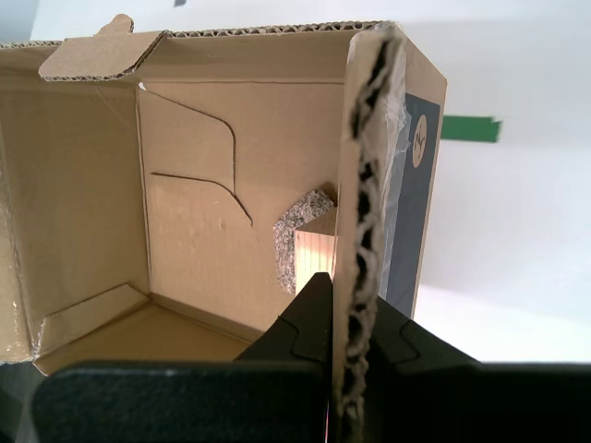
Quick check: how far is the surface at (70,305) from the surface at (355,397), in m? Round it. -> approx 0.27 meters
Quick check: how far is the surface at (210,85) from the surface at (525,101), in m? Round it. -> approx 0.20 meters
Quick check: how far is the surface at (519,154) from the surface at (121,255), in m? Round it. -> approx 0.29 meters
